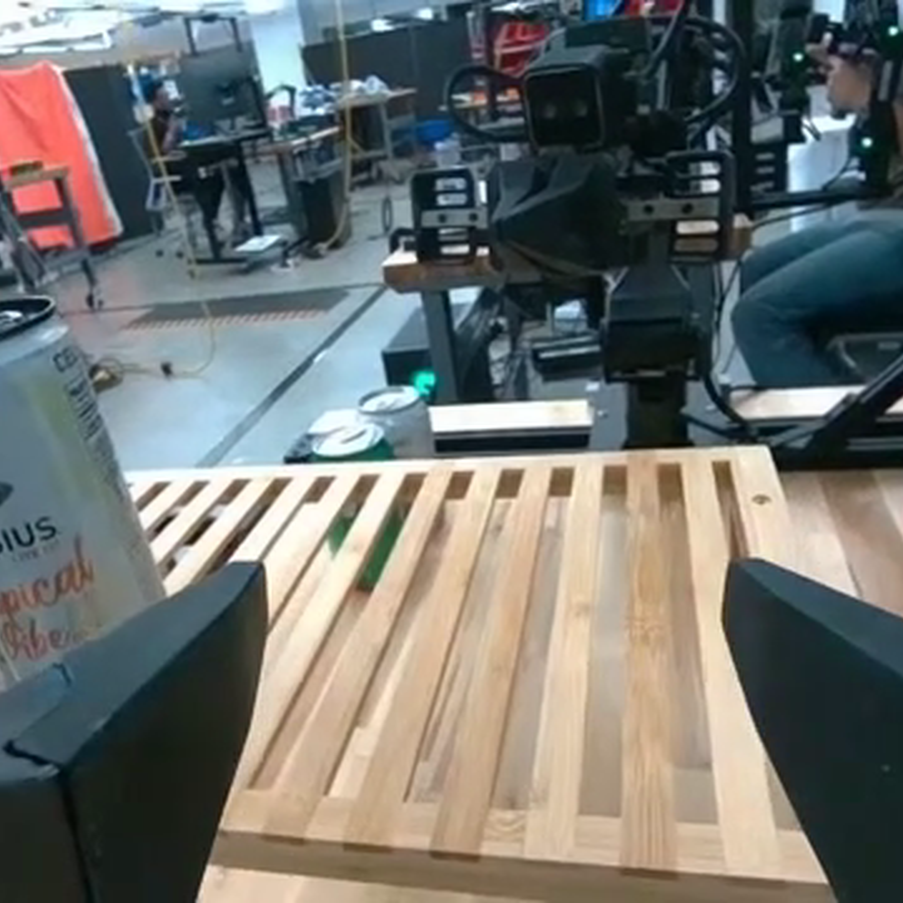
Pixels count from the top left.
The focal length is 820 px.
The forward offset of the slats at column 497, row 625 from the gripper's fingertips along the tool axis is 18.7 centimeters.
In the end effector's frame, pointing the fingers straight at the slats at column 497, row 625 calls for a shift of 1.7 centimeters to the right and 11.8 centimeters down.
